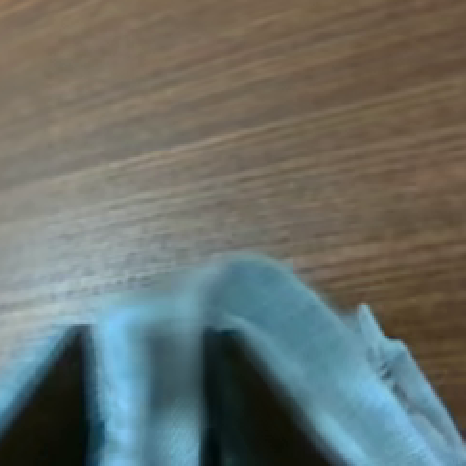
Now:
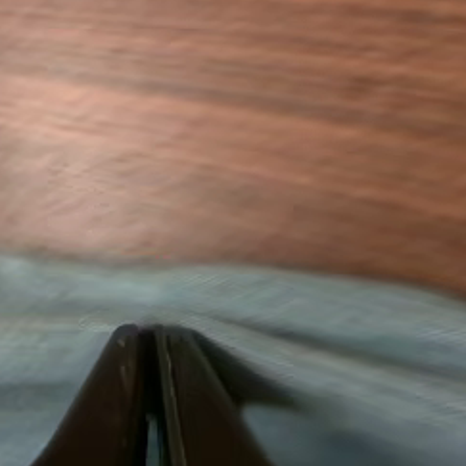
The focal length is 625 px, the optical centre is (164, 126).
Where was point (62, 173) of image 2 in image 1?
hidden
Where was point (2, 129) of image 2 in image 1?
hidden
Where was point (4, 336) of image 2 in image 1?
out of view
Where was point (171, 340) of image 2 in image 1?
on the gripper
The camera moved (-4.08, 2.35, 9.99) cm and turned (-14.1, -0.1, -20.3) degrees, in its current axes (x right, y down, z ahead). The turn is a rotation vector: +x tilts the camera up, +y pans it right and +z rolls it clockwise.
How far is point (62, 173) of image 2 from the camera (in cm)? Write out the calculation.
In image 1: hidden, so can't triangulate
Depth by eye ≈ 11.9 cm
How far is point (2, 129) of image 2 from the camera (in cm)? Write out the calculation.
In image 1: hidden, so can't triangulate
Depth by eye ≈ 12.6 cm
